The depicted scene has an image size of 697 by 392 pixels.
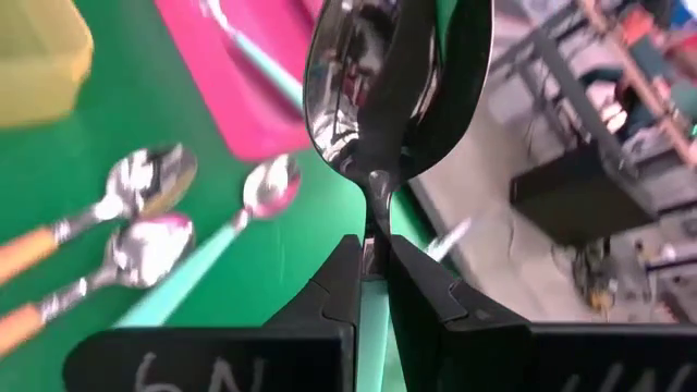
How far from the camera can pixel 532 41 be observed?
2418 mm

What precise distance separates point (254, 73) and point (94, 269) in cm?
22.3

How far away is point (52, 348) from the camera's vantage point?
7.46 inches

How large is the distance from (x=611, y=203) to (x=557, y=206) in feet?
0.875

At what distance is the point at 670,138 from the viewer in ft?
6.582

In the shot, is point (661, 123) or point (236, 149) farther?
point (661, 123)

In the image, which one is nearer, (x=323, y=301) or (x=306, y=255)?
(x=323, y=301)

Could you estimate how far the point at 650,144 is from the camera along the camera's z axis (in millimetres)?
2252

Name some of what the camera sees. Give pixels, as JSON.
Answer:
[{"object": "slim teal plastic handle", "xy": [373, 327]}]

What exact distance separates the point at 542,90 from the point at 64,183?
2994 mm

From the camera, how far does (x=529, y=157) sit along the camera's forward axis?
2647 mm

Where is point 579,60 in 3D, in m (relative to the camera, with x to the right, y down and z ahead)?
(1.719, -0.978, 2.573)

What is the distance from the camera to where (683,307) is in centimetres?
294.6

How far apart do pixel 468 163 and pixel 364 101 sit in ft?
7.135

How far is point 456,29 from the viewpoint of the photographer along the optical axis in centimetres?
9.6

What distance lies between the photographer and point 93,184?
0.232 metres

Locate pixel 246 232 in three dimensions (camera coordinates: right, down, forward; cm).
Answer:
(-7.8, 3.1, 28.0)

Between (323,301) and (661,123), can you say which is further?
(661,123)
